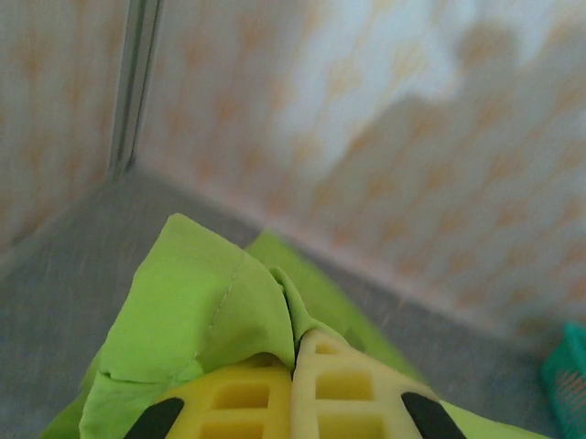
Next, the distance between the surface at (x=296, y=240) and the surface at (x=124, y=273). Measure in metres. approx. 0.311 meters
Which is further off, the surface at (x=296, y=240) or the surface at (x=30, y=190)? the surface at (x=296, y=240)
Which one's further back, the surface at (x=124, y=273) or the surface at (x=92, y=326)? the surface at (x=124, y=273)
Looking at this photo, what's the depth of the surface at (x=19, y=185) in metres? approx. 0.446 meters
